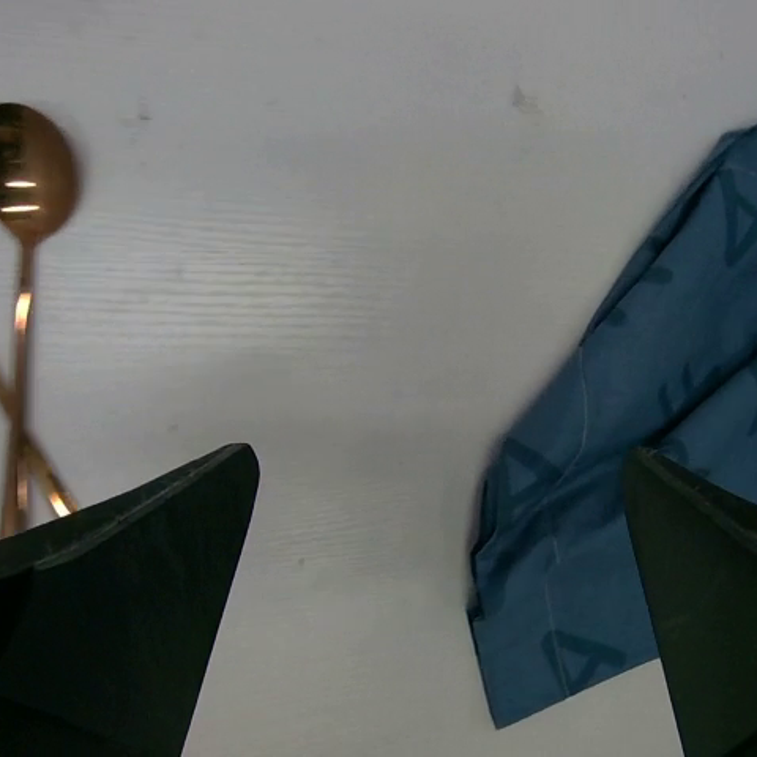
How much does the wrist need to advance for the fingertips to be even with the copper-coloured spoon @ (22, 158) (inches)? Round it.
6 inches

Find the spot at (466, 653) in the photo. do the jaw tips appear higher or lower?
Higher

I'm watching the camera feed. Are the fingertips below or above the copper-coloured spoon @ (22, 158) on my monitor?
Below

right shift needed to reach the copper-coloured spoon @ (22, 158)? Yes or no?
No

